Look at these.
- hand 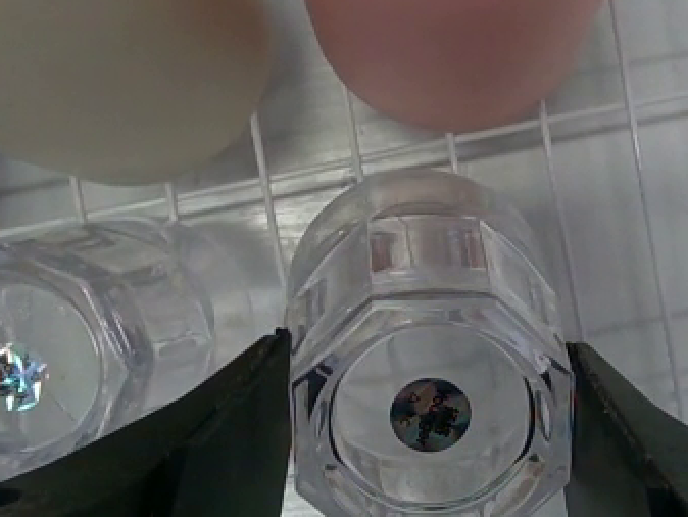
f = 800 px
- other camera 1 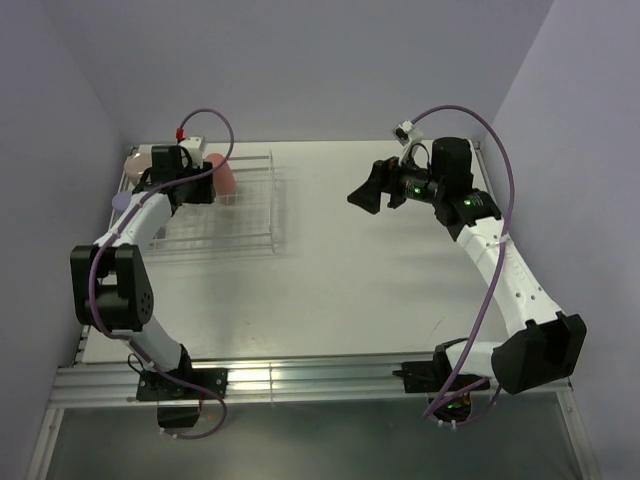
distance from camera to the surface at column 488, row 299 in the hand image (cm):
13.4
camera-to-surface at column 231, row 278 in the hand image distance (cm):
27.5
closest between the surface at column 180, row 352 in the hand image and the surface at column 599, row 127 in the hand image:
surface at column 180, row 352 in the hand image
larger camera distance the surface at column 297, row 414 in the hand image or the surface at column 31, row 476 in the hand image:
surface at column 297, row 414 in the hand image
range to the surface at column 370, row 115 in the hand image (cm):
27.0
